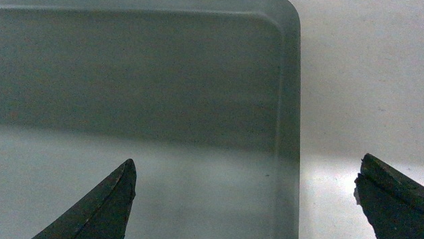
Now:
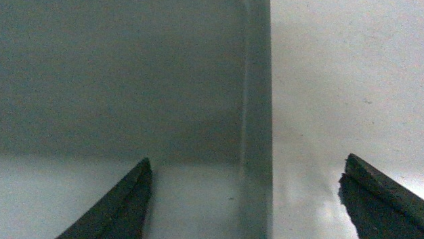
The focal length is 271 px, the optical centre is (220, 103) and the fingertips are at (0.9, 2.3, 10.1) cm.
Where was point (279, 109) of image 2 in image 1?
[306, 113]
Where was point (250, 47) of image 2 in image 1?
[283, 67]
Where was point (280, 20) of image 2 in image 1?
[307, 44]
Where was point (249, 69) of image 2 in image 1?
[283, 85]
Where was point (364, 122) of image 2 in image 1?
[378, 125]
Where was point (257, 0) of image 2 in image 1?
[290, 29]
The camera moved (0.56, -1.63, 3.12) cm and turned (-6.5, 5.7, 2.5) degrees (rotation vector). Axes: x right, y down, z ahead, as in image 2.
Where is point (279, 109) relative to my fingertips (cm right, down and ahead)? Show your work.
Match in image 1: (306, 113)
Lens distortion: small
Without the rotation = (306, 113) rotated by (6.5, -5.7, -2.5) degrees = (277, 79)
Disparity in y = 79 − 109 = -30 px
Pixels from centre = 79 − 103 = -24 px
Depth = (focal length × move down − pixels from centre × move ahead) / disparity = (271 × (-1.63) − (-24) × 3.12) / (-30) = (-441.73 − (-74.88)) / (-30) = -366.85 / (-30) = 12.2 cm
Right of the camera = (x − centre x) × depth / focal length = (279 − 220) × 12.2 / 271 = 2.7 cm
Down from the camera = (y − centre y) × depth / focal length = (109 − 103) × 12.2 / 271 = 0.3 cm
From the fingertips = (right, down, depth) − fingertips = (2.7, 0.3, 12.2) − (0.9, 2.3, 10.1) = (1.8, -2.0, 2.1) cm
Would closing now pinch that exact spot? no
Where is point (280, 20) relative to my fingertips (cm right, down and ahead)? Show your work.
Match in image 1: (307, 44)
Lens distortion: small
Without the rotation = (307, 44) rotated by (6.5, -5.7, -2.5) degrees = (277, 10)
Disparity in y = 10 − 20 = -10 px
Pixels from centre = 10 − 103 = -93 px
Depth = (focal length × move down − pixels from centre × move ahead) / disparity = (271 × (-1.63) − (-93) × 3.12) / (-10) = (-441.73 − (-290.16)) / (-10) = -151.57 / (-10) = 15.2 cm
Right of the camera = (x − centre x) × depth / focal length = (280 − 220) × 15.2 / 271 = 3.4 cm
Down from the camera = (y − centre y) × depth / focal length = (20 − 103) × 15.2 / 271 = -4.7 cm
From the fingertips = (right, down, depth) − fingertips = (3.4, -4.7, 15.2) − (0.9, 2.3, 10.1) = (2.5, -7.0, 5.1) cm
Would closing now pinch that exact spot? no
